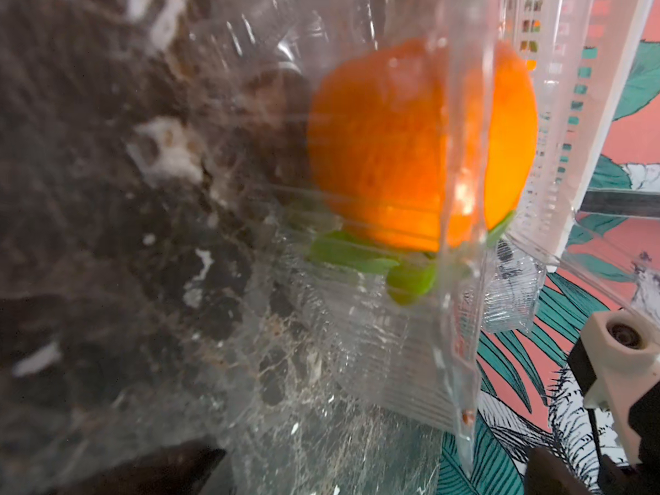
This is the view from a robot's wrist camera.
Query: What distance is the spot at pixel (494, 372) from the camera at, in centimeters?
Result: 63.7 cm
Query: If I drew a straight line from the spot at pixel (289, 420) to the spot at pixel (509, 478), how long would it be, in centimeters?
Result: 62.0 cm
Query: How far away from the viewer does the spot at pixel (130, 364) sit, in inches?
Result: 2.8 in
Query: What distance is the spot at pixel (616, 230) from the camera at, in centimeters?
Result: 64.8 cm
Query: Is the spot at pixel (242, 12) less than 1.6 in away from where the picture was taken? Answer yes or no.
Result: no
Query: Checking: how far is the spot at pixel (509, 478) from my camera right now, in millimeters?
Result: 571 mm
